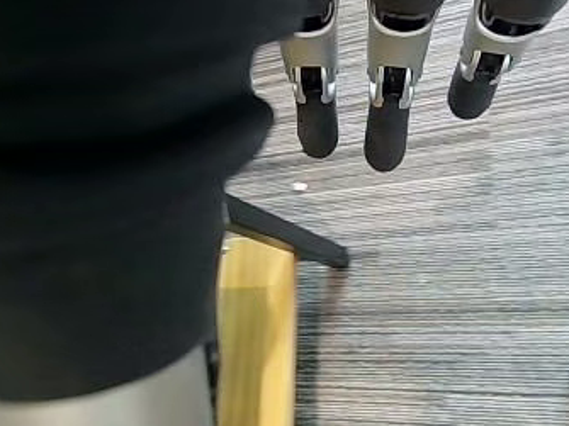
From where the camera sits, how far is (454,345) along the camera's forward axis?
55.9 centimetres

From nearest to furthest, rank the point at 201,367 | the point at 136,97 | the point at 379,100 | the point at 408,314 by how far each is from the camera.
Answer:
1. the point at 136,97
2. the point at 201,367
3. the point at 379,100
4. the point at 408,314

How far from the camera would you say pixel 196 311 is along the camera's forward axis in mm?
63

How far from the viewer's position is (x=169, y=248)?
0.188ft

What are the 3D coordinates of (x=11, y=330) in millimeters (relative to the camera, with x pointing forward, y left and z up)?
(55, 26, -11)

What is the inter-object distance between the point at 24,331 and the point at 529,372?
0.560 m

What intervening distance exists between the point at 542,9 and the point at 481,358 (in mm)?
516

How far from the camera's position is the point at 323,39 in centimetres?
11.7

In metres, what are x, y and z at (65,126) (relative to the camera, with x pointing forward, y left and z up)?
(0.047, 0.019, 0.008)

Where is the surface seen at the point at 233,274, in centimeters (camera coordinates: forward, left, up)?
(58.8, 5.4, -6.6)

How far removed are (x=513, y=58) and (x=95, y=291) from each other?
0.123 meters

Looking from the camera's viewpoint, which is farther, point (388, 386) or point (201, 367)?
point (388, 386)

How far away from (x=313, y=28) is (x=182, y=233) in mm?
70

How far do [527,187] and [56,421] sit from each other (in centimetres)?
57.4

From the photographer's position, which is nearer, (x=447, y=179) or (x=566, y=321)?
(x=566, y=321)

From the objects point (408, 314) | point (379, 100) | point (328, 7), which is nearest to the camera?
point (328, 7)

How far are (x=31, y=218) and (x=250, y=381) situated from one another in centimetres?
53.4

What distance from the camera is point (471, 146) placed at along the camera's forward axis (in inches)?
23.23

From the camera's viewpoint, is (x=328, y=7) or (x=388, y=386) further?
(x=388, y=386)

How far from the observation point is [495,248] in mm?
554

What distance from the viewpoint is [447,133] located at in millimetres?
609

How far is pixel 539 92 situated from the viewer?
1.845ft

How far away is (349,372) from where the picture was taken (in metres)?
0.613
